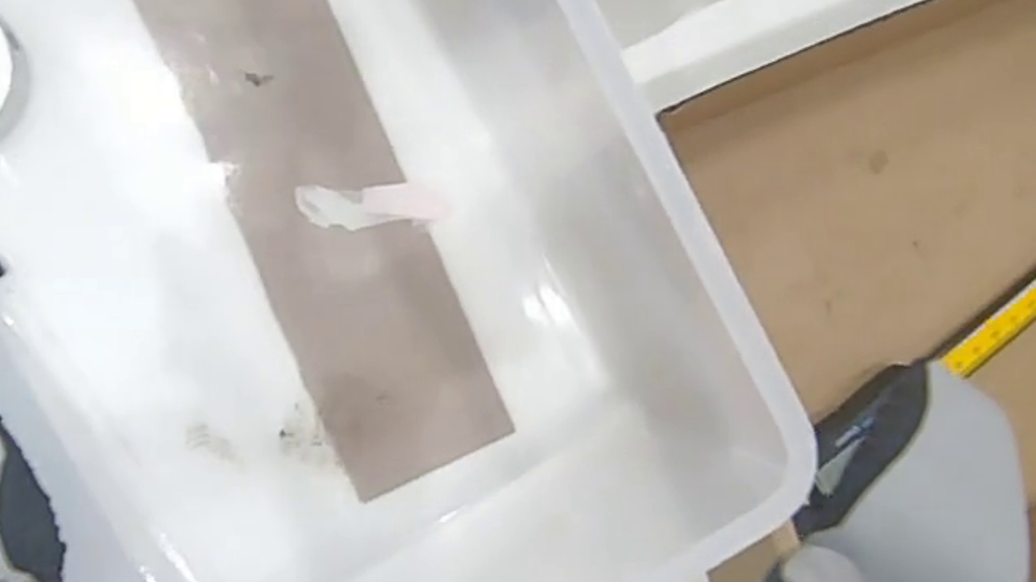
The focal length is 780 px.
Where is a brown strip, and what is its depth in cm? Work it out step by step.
Location: (301, 39)
Opposite edges: (230, 210), (389, 140)
Apparent size = √((389 - 230)² + (210 - 140)²) = 174 px
True size ≈ 5.9 cm
Depth = focal length · true size / apparent size = 780 · 5.9 / 174 = 26.4 cm
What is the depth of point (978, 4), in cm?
27.5
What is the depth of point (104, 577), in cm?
25.5
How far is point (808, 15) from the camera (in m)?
0.28
